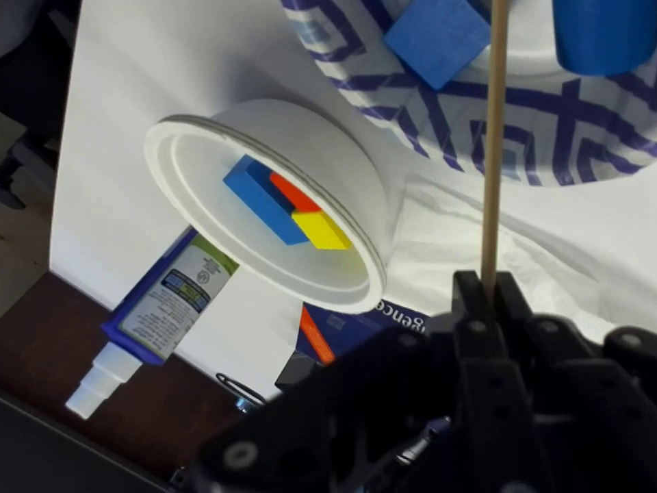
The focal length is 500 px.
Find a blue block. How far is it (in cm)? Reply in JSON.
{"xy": [248, 179], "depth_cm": 29.7}
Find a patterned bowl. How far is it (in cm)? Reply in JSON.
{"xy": [592, 125], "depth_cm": 17.8}
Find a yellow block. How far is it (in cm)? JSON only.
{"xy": [327, 237], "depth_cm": 30.2}
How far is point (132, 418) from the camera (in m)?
1.374
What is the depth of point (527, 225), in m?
0.269
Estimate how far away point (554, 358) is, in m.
0.112
